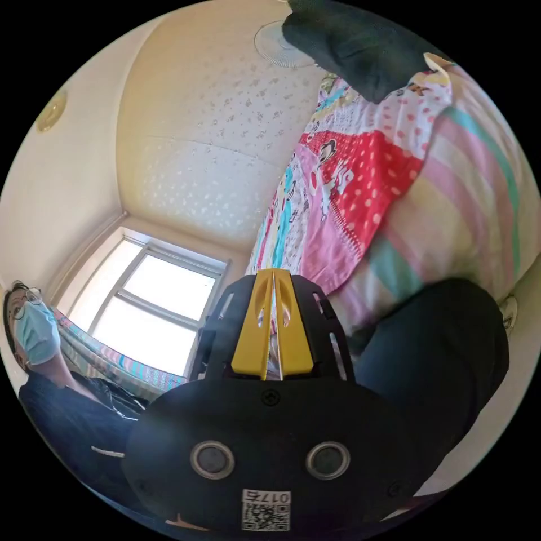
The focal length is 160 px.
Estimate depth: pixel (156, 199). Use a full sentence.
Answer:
From the viewpoint of this photo, pixel (156, 199) is 6.2 ft away.
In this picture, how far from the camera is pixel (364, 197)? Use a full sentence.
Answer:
Pixel (364, 197) has a depth from the camera of 0.5 ft.
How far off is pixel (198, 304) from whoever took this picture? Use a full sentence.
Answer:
The camera is separated from pixel (198, 304) by 6.8 ft.
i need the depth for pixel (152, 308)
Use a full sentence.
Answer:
The range from the camera to pixel (152, 308) is 5.8 ft.
